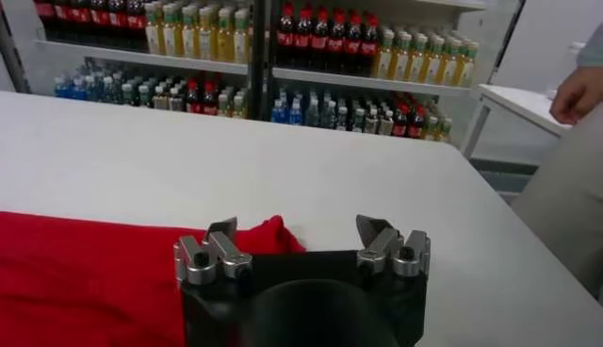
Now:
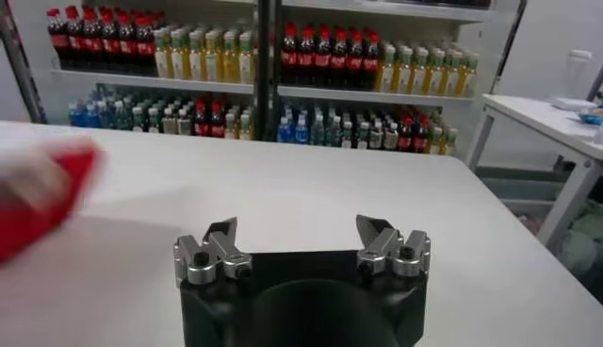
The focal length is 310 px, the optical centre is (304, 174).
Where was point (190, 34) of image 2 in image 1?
[184, 9]
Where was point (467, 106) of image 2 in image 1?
[464, 95]
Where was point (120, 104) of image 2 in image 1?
[109, 80]
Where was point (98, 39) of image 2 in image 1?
[86, 9]
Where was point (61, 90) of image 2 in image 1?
[47, 62]
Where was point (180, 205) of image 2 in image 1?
[164, 179]
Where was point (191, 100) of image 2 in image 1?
[183, 79]
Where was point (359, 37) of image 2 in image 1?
[358, 19]
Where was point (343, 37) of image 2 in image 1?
[341, 19]
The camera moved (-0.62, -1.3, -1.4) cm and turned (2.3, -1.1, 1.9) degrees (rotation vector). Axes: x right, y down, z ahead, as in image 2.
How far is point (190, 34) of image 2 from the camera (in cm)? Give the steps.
Same point in image 1: (184, 9)
Lens distortion: small
Without the rotation = (184, 9) rotated by (-2.3, 1.1, -1.9) degrees = (188, 30)
Parallax in y = 30 - 34 = -4 px, too small to triangulate
Depth by eye ≈ 126.6 cm
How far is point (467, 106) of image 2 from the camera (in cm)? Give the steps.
Same point in image 1: (464, 95)
Lens distortion: small
Without the rotation = (464, 95) rotated by (-2.3, 1.1, -1.9) degrees = (467, 102)
Parallax in y = 102 - 106 = -4 px, too small to triangulate
Depth by eye ≈ 136.7 cm
